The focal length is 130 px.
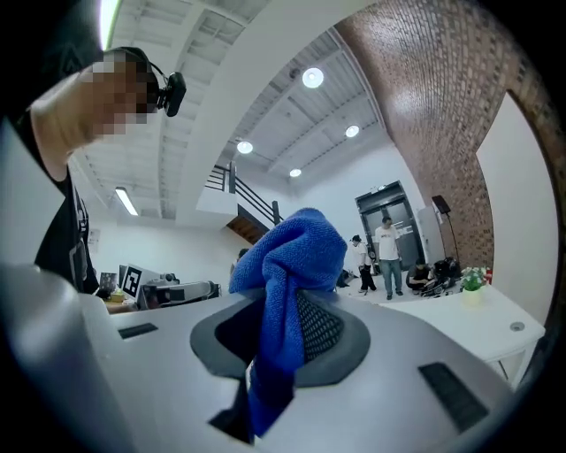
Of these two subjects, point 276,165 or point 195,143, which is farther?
point 276,165

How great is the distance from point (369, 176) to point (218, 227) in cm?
631.6

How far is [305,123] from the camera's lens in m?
4.620

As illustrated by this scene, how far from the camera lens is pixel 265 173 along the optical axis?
22.112 ft

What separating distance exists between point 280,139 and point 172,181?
15.345 feet

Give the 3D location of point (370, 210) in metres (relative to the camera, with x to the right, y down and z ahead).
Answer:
(3.663, -0.548, 4.972)

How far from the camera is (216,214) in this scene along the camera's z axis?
3284 millimetres

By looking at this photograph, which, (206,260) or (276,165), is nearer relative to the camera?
(206,260)

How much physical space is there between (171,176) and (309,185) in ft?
20.961

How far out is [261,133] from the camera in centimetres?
483.2

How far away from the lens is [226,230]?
480.5 centimetres

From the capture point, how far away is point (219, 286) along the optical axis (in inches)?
142.52

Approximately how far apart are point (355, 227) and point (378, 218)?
40.30 inches

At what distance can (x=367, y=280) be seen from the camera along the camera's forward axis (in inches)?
123.05

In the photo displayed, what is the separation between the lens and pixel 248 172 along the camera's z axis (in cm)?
599.4

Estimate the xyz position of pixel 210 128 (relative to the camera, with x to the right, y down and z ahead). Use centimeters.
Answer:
(-75.1, -99.7, 113.5)

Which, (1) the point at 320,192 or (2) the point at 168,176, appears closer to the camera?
(2) the point at 168,176

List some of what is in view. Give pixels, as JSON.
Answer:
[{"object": "blue cloth", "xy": [289, 264]}]
